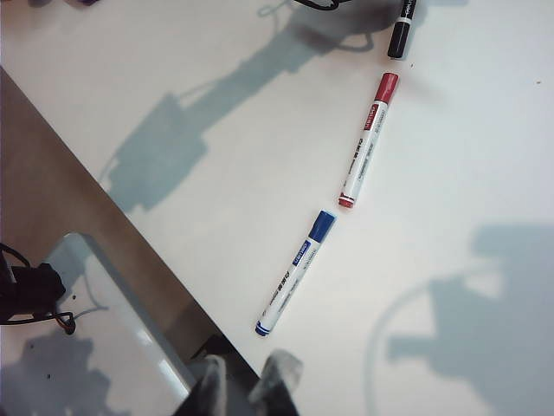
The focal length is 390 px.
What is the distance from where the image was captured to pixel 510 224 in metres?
0.36

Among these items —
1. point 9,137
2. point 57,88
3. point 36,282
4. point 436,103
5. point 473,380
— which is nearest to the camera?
point 473,380

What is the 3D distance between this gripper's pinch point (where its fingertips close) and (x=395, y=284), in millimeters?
314

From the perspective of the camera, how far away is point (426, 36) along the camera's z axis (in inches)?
16.27

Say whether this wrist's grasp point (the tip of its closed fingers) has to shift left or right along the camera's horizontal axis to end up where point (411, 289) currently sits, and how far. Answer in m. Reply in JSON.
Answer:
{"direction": "right", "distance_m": 0.133}

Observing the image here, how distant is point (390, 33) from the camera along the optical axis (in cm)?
42.7

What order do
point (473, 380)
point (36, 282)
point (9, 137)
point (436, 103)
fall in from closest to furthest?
point (473, 380), point (436, 103), point (36, 282), point (9, 137)

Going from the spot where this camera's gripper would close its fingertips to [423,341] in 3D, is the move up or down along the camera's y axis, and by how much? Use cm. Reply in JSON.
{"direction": "down", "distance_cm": 8.8}

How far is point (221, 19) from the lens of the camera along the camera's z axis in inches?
20.05

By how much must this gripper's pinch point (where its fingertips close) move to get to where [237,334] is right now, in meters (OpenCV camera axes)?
(-0.039, 0.102, 0.334)

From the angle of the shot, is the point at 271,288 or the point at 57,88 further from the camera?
the point at 57,88

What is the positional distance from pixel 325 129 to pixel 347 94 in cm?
4.5

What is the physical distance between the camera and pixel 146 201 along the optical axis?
1.644 feet

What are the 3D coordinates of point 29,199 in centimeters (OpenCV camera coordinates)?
(-107.6, -3.0, 168.9)

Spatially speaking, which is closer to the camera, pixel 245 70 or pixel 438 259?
pixel 438 259

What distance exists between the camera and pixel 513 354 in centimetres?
34.1

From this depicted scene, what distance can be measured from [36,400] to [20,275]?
0.19 m

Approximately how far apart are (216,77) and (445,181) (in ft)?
0.98

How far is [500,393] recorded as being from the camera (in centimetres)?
33.9

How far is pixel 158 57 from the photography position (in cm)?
53.4

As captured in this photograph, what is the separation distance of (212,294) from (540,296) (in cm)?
32.2

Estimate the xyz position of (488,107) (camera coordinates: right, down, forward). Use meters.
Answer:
(0.199, -0.096, 0.381)

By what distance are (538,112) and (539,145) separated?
31 mm

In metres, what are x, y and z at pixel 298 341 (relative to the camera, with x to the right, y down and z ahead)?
(0.017, 0.139, 0.406)

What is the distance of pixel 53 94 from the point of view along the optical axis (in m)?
0.59

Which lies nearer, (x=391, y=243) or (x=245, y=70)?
(x=391, y=243)

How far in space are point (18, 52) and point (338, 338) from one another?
66.5 cm
